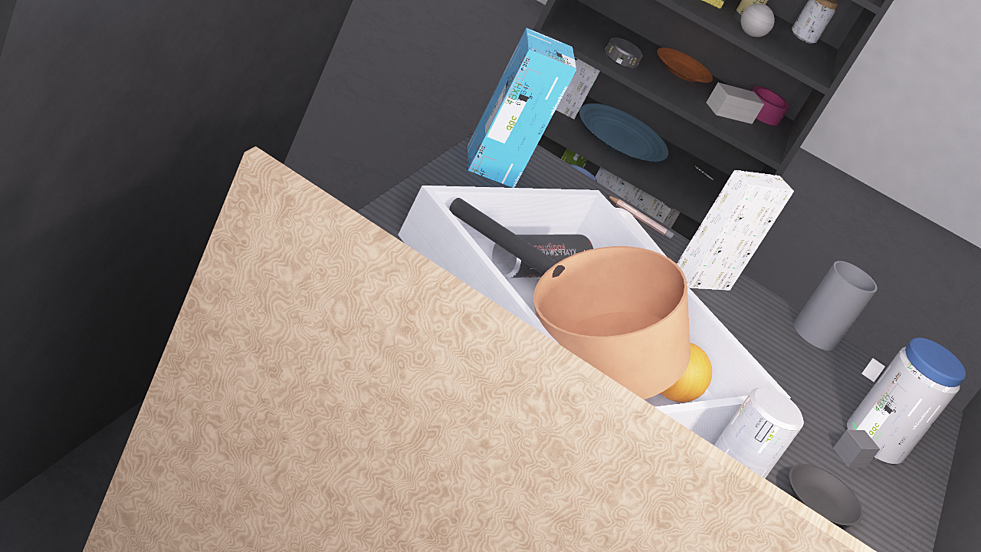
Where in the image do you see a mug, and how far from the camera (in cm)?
[834,305], 194.9 cm

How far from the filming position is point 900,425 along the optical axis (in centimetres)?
176.6

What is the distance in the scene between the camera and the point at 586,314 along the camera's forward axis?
1.69 meters

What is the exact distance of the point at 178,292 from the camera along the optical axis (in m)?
2.23

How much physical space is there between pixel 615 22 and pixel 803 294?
2.925 feet

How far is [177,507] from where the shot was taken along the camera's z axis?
1.51 m

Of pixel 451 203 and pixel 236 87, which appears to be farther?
pixel 236 87

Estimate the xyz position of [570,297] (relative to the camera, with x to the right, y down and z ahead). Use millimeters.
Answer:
(93, 25, 1670)

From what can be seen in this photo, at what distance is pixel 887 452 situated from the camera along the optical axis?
178.7 cm

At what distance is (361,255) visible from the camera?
4.316ft

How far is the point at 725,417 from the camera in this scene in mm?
1616

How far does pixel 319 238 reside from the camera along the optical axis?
1327mm

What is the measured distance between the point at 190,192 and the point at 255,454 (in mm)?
682

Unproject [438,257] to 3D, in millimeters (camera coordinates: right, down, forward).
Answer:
(-62, -22, 1684)

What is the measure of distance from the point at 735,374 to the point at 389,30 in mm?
2503

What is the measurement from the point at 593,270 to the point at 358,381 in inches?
15.75

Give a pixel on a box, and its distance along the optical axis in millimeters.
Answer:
(520, 108), 1905 millimeters

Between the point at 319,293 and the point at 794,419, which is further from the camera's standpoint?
the point at 794,419

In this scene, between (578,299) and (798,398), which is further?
(798,398)
